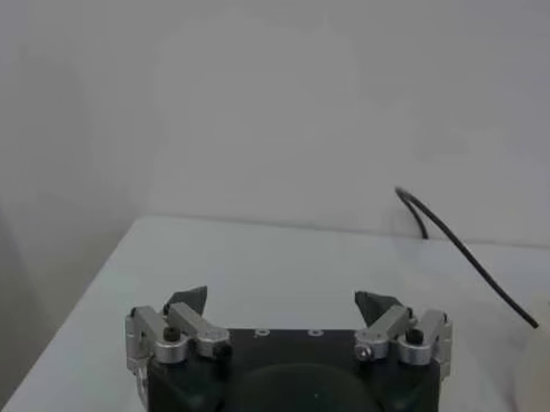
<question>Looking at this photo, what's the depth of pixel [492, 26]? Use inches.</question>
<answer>17.9 inches.</answer>
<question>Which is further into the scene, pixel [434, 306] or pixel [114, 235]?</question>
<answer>Pixel [114, 235].</answer>
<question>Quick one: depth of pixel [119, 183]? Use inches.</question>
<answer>21.1 inches.</answer>
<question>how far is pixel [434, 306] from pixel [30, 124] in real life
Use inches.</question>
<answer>22.7 inches.</answer>
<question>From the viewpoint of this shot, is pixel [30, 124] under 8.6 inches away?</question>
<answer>No.</answer>
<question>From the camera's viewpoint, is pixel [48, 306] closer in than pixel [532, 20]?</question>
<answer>No.</answer>
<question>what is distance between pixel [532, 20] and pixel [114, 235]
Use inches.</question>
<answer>25.0 inches.</answer>
